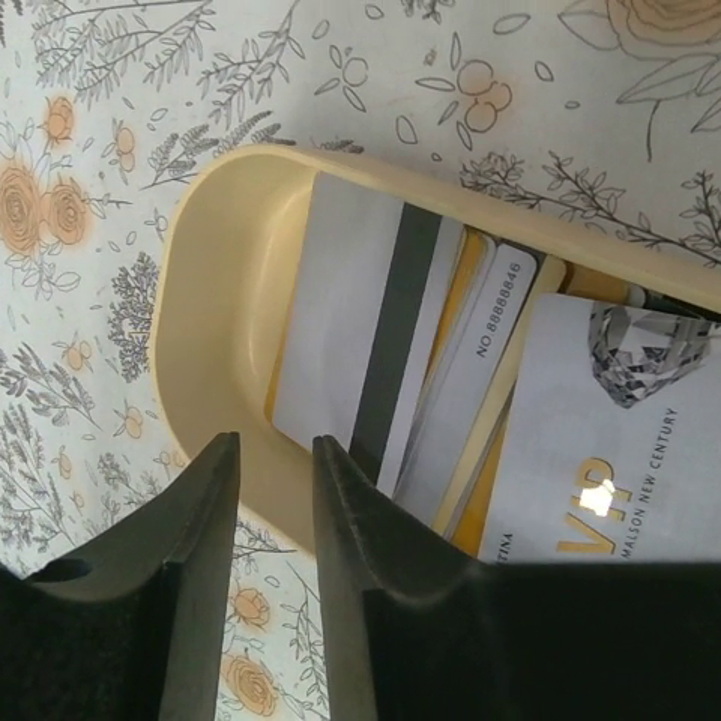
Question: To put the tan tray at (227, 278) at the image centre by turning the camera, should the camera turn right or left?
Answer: Left

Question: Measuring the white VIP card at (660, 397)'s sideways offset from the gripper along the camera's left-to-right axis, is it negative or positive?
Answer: Positive

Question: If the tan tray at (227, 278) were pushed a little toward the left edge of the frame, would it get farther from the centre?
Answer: Yes

